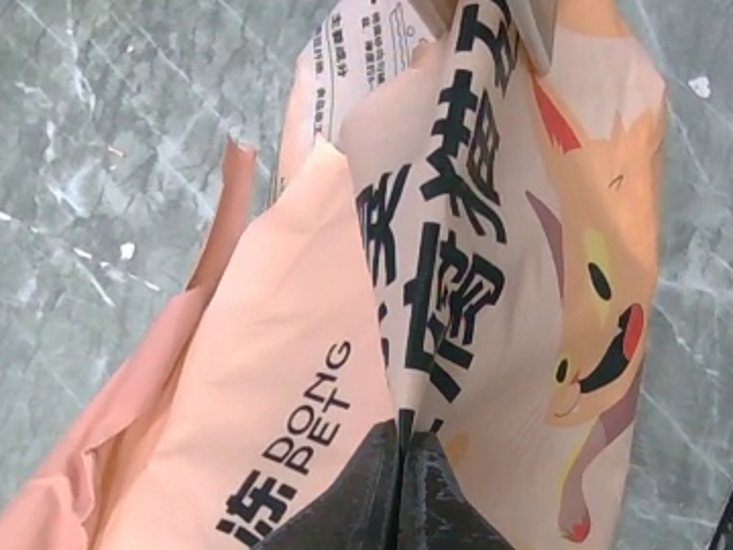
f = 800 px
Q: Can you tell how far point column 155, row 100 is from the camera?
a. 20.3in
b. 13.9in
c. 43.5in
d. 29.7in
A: b
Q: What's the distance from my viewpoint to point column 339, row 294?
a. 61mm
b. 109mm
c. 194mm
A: c
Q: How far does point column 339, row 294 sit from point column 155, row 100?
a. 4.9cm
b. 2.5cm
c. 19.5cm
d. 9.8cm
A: c
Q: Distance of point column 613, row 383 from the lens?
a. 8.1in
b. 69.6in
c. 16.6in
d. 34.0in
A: a
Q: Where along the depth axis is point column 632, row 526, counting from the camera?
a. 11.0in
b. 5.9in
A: a
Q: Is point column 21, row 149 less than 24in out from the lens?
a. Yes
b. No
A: a
